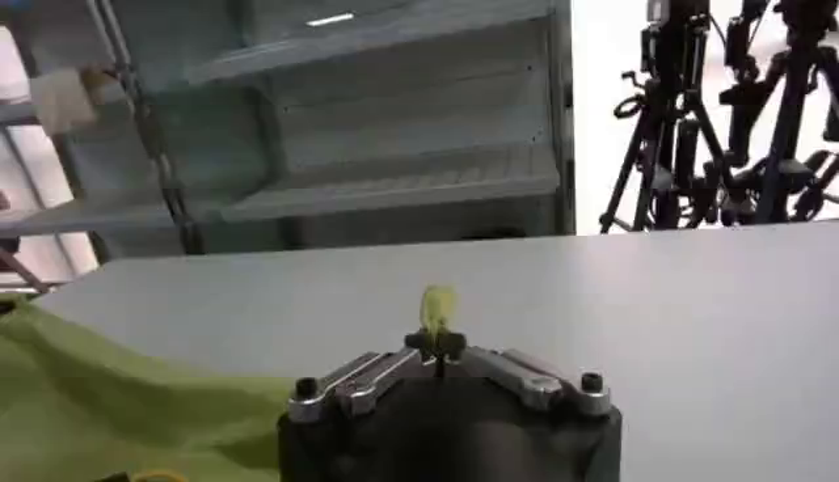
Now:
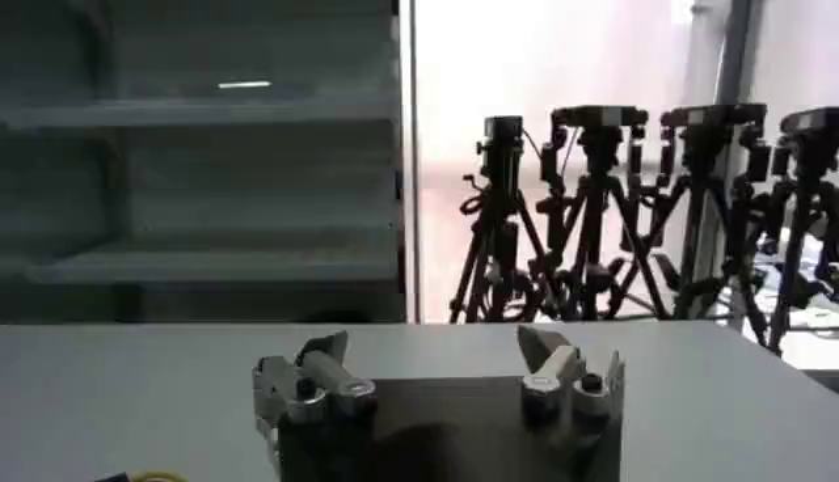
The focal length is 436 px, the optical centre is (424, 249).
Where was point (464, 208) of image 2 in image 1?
[618, 112]
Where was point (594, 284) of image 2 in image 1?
[788, 184]
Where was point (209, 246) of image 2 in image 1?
[361, 177]
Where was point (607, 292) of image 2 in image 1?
[801, 192]
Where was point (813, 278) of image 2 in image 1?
out of view
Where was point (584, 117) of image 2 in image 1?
out of view
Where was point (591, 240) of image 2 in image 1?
[789, 131]
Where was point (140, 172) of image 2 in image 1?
[288, 112]
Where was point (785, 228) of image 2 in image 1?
out of view
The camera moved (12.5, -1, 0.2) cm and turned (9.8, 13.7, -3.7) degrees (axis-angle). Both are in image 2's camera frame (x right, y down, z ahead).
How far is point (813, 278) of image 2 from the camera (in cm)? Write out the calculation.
In image 1: out of view, so can't triangulate
Depth by eye ≈ 108.4 cm
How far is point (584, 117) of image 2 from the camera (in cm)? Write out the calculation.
In image 1: out of view, so can't triangulate
Depth by eye ≈ 106.7 cm
